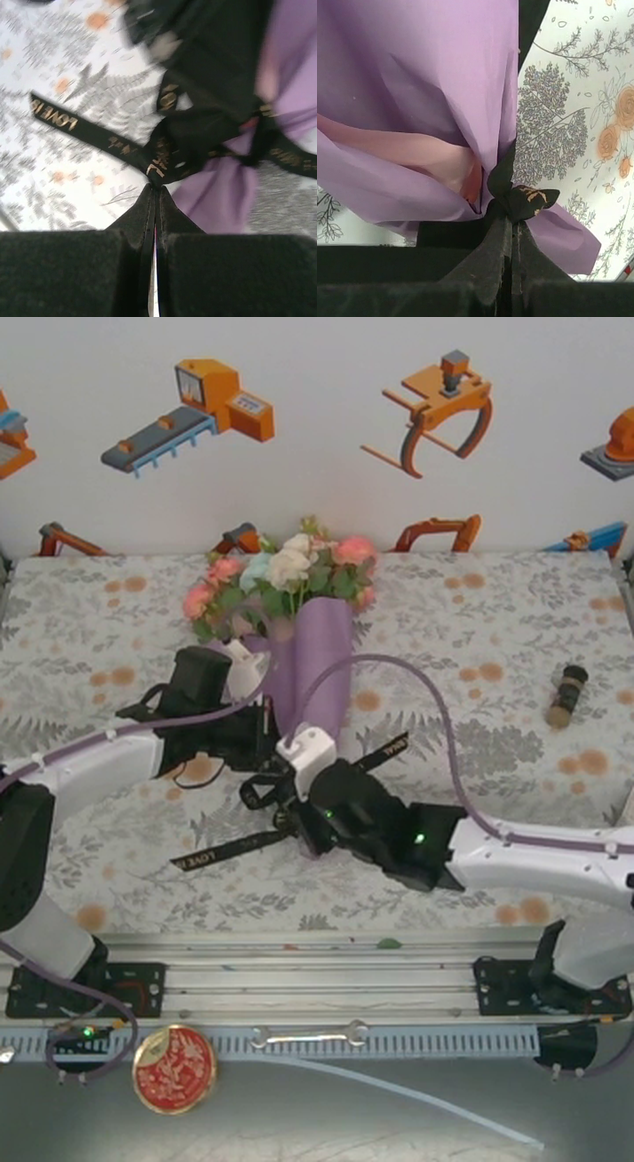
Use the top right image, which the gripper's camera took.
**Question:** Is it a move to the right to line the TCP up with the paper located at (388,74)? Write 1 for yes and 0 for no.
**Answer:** 0

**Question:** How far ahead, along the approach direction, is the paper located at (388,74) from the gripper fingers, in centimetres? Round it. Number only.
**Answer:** 3

